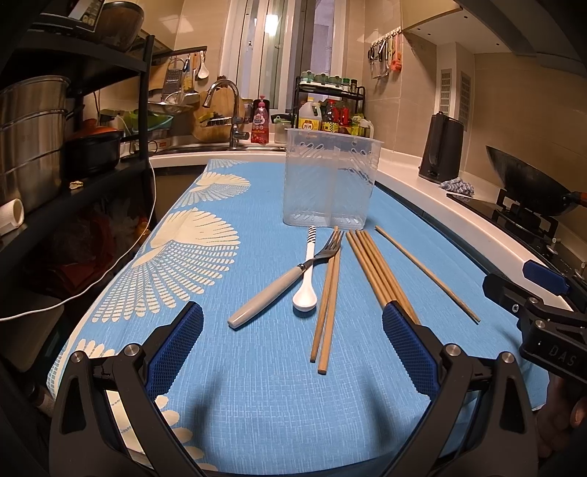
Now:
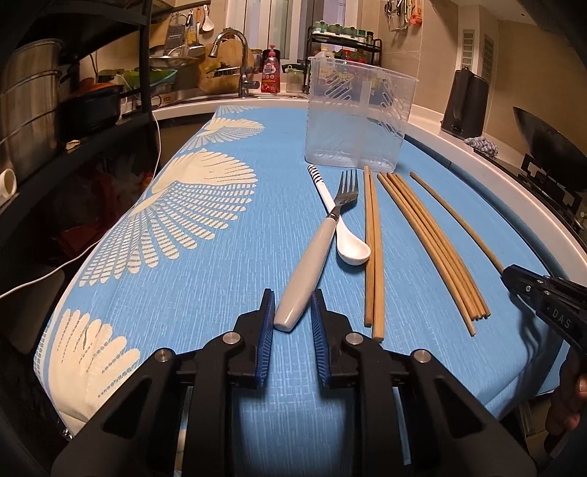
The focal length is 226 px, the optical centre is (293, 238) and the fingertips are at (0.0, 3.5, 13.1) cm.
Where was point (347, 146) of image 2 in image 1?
[320, 207]
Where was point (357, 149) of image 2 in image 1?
[329, 209]
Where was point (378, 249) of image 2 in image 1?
[332, 301]
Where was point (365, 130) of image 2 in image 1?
[334, 192]
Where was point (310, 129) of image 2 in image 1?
[288, 192]
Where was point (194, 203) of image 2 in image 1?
[187, 261]
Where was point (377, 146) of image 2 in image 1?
[346, 206]
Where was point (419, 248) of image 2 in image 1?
[370, 300]
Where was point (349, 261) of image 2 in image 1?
[300, 309]
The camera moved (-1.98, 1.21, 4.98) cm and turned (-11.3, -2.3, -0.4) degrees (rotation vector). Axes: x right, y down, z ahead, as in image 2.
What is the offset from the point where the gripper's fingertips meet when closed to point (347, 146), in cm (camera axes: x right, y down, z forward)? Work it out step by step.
Same point in image 1: (320, 207)
Lens distortion: too large to triangulate
Estimated depth ≈ 29.4 cm
Right of the camera ≈ 7.6 cm
Down from the camera ≈ -13.0 cm
Offset = (right, down, depth) - fingertips = (7.6, -13.0, 29.4) - (0.0, 3.5, 13.1) = (7.6, -16.5, 16.3) cm
Between the fingers? no
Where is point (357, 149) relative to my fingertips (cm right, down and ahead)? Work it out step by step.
Same point in image 1: (329, 209)
Lens distortion: too large to triangulate
Estimated depth ≈ 29.5 cm
Right of the camera ≈ 9.1 cm
Down from the camera ≈ -12.7 cm
Offset = (right, down, depth) - fingertips = (9.1, -12.7, 29.5) - (0.0, 3.5, 13.1) = (9.1, -16.2, 16.4) cm
Between the fingers? no
